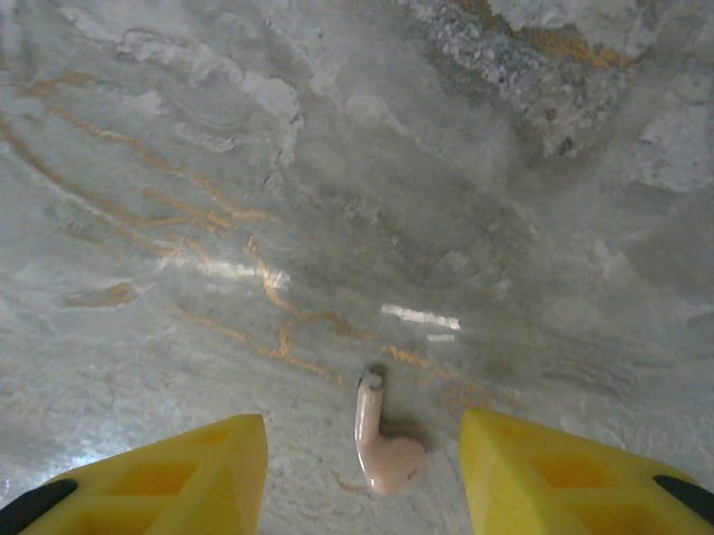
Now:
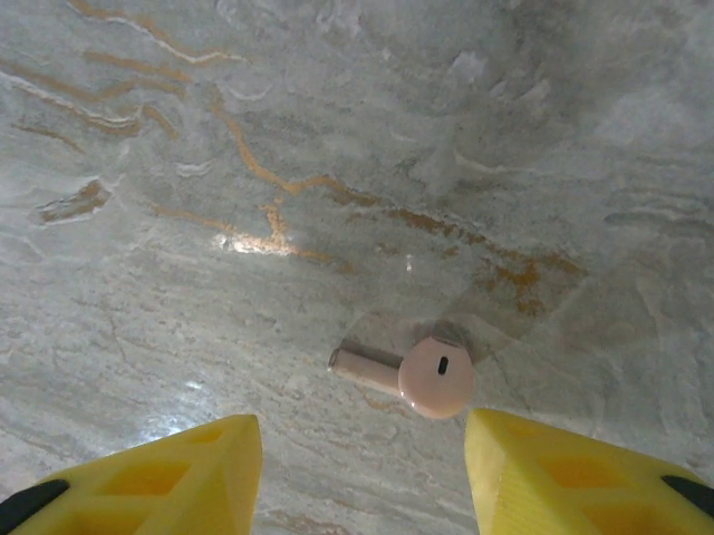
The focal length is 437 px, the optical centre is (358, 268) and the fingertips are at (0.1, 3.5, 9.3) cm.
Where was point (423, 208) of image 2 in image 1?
[407, 347]
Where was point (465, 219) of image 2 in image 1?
[439, 360]
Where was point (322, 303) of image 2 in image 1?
[313, 404]
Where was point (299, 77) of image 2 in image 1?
[324, 243]
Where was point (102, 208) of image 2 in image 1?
[127, 305]
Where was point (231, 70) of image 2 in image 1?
[268, 227]
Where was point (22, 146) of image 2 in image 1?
[63, 245]
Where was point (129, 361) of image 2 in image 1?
[121, 429]
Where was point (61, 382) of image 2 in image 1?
[44, 440]
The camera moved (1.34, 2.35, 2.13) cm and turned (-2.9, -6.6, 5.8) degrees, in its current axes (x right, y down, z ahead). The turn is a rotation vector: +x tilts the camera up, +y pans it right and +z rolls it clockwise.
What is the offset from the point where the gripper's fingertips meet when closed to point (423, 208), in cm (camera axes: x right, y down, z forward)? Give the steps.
Match in image 1: (407, 347)
Lens distortion: small
Without the rotation = (407, 347) rotated by (2.9, 6.6, -5.8) degrees = (465, 318)
Disparity in y = 318 - 208 = 110 px
Pixels from centre = 318 - 268 = 50 px
Depth = (focal length * move down - pixels from centre * move ahead) / disparity = (437 * 2.35 - 50 * 2.13) / 110 = (1026.95 - 106.5) / 110 = 920.45 / 110 = 8.4 cm
Right of the camera = (x - centre x) * depth / focal length = (423 - 358) * 8.4 / 437 = 1.2 cm
Down from the camera = (y - centre y) * depth / focal length = (208 - 268) * 8.4 / 437 = -1.2 cm
Offset = (right, down, depth) - fingertips = (1.2, -1.2, 8.4) - (0.1, 3.5, 9.3) = (1.1, -4.7, -0.9) cm
Would closing now pinch that exact spot? no
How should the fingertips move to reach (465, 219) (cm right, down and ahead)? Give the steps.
Match in image 1: (439, 360)
Lens distortion: small
Without the rotation = (439, 360) rotated by (2.9, 6.6, -5.8) degrees = (499, 328)
Disparity in y = 328 - 219 = 109 px
Pixels from centre = 328 - 268 = 60 px
Depth = (focal length * move down - pixels from centre * move ahead) / disparity = (437 * 2.35 - 60 * 2.13) / 109 = (1026.95 - 127.8) / 109 = 899.15 / 109 = 8.2 cm
Right of the camera = (x - centre x) * depth / focal length = (465 - 358) * 8.2 / 437 = 2.0 cm
Down from the camera = (y - centre y) * depth / focal length = (219 - 268) * 8.2 / 437 = -0.9 cm
Offset = (right, down, depth) - fingertips = (2.0, -0.9, 8.2) - (0.1, 3.5, 9.3) = (1.9, -4.4, -1.1) cm
Would closing now pinch that exact spot? no
